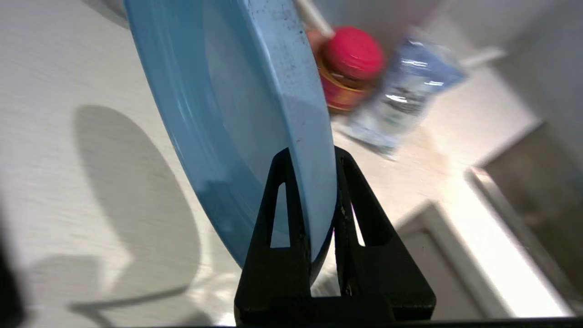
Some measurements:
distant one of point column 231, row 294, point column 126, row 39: point column 126, row 39
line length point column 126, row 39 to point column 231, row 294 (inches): 14.0
